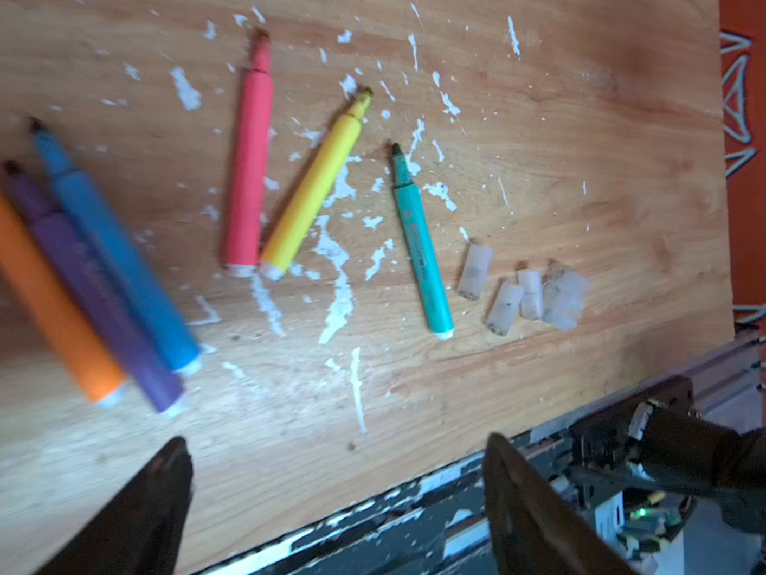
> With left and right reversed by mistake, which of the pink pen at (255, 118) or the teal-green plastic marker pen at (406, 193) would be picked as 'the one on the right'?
the pink pen
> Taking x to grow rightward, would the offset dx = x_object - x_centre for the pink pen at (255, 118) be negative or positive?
negative
